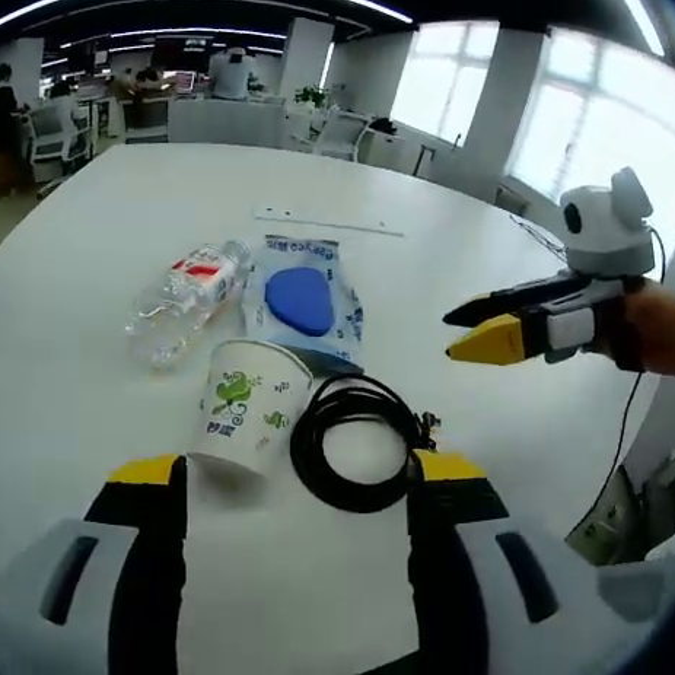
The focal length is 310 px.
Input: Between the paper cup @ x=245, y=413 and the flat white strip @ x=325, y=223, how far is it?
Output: 42.3 cm or so.
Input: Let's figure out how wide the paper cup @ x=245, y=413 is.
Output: I'd put it at 5.9 cm.
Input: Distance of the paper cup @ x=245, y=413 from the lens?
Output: Approximately 17.0 cm.
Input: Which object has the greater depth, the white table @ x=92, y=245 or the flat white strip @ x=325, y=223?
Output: My answer is the flat white strip.
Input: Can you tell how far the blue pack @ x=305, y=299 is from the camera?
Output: It's about 33.3 cm away.
